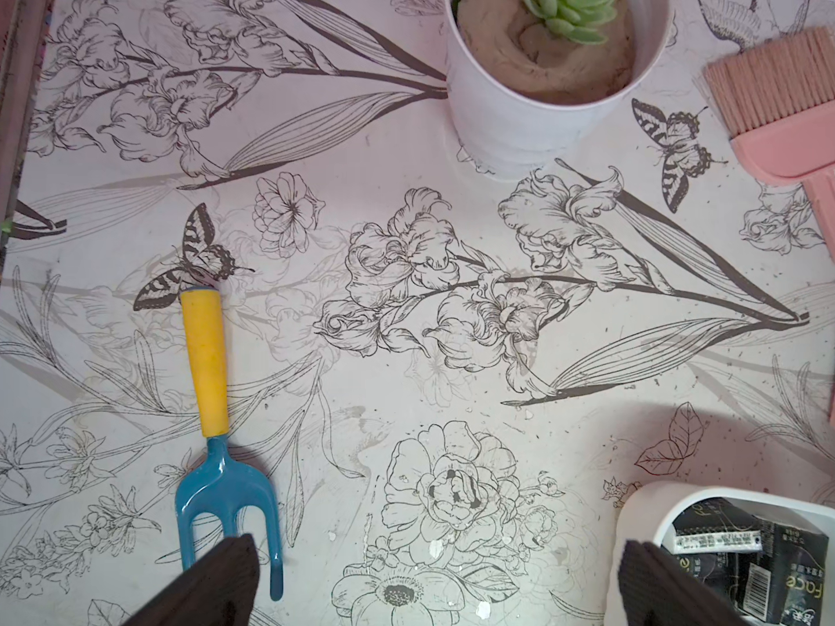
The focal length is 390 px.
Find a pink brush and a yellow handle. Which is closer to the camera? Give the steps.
Pink brush: at (790, 102), depth: about 34.0 cm
Yellow handle: at (201, 307), depth: about 28.4 cm
Depths: 28.4 < 34.0
Closer: yellow handle
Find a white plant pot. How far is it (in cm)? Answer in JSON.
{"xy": [514, 131], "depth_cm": 23.8}
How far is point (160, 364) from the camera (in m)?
0.300
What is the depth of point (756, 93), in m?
0.339
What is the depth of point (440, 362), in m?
0.313
